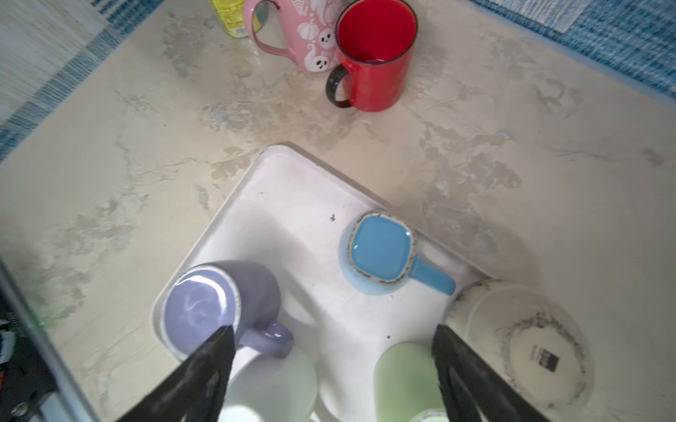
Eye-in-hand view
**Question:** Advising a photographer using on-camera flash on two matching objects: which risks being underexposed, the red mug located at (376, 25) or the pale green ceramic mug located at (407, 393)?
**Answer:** the red mug

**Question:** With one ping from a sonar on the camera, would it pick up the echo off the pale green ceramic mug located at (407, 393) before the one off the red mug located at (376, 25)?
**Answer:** yes

